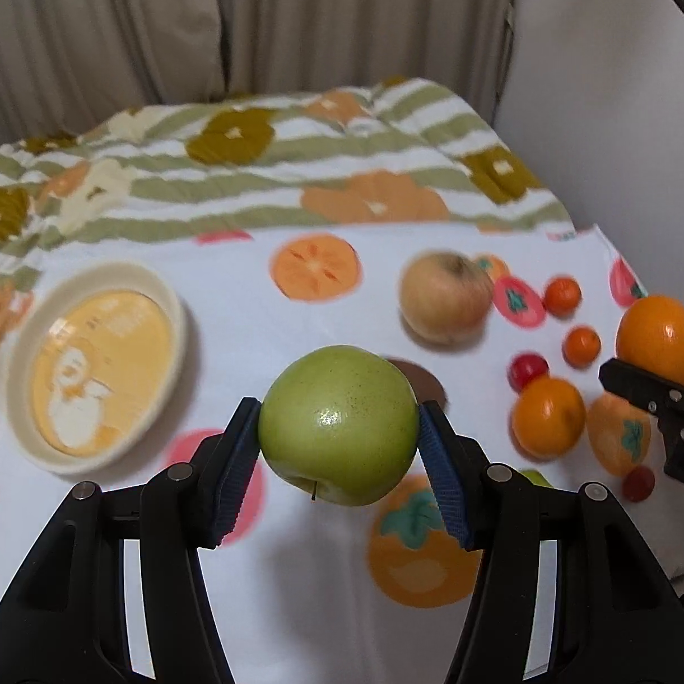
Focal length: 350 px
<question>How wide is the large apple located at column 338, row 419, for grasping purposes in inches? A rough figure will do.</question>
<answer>2 inches.</answer>
